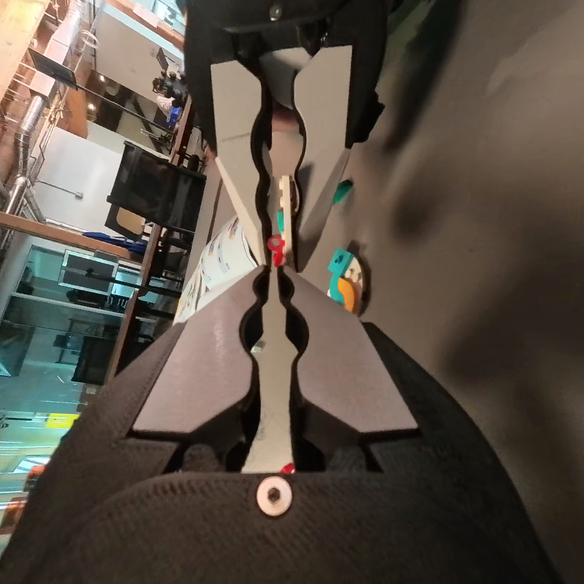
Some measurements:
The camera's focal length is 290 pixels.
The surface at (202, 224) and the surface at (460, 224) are 60.9 cm apart.
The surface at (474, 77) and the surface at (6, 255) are 681.4 cm apart.
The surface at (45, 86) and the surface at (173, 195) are 501.6 cm apart.
